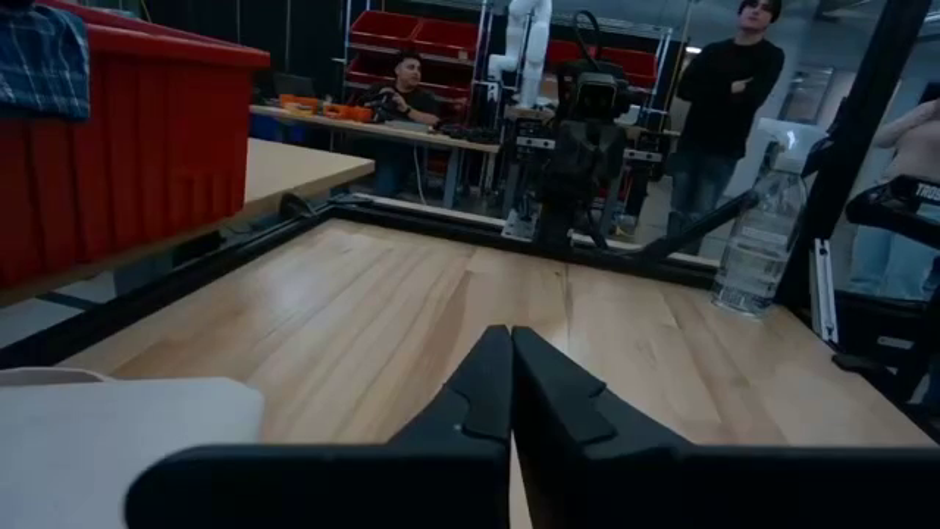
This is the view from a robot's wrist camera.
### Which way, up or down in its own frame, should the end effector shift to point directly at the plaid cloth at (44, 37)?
Up.

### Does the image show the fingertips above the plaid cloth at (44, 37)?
No.

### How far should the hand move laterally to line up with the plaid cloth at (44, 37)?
30.9 centimetres left.

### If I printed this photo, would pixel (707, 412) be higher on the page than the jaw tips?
No.

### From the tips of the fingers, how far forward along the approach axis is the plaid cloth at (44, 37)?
26.5 centimetres.

